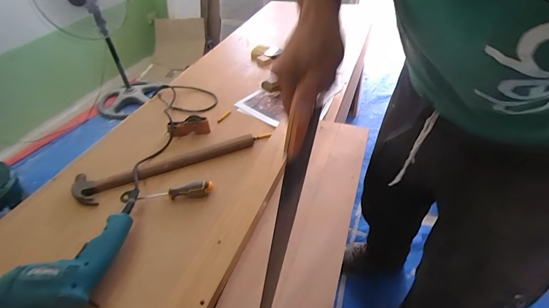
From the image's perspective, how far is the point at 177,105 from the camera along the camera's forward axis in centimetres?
93.0

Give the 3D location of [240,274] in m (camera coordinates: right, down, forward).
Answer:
(-0.057, 0.204, 0.494)

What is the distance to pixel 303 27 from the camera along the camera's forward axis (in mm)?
354

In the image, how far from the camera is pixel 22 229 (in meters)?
0.61

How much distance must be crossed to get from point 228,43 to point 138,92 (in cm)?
117.0

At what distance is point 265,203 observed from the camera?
58.8cm

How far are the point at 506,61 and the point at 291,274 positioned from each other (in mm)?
424

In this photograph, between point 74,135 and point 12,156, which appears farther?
point 74,135

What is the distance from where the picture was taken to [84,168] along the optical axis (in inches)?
27.74

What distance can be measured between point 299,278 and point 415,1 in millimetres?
425

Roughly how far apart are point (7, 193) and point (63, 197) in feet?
2.22

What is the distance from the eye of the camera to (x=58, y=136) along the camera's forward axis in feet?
6.05

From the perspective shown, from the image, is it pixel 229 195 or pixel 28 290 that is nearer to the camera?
pixel 28 290

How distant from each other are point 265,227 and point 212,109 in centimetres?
48.6

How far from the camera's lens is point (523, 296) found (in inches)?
16.53

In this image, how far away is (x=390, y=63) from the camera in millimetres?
2378

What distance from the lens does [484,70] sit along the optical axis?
218mm

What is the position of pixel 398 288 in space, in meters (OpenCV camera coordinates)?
(0.456, 0.498, 1.073)

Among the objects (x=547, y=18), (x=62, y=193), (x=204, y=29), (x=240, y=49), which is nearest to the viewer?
(x=547, y=18)

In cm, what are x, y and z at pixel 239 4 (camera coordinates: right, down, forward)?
(-26.0, -112.0, 217.9)

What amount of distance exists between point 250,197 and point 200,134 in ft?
1.00

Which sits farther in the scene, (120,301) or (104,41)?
(104,41)

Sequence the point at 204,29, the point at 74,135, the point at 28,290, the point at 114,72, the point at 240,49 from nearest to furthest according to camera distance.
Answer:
the point at 28,290
the point at 240,49
the point at 74,135
the point at 114,72
the point at 204,29
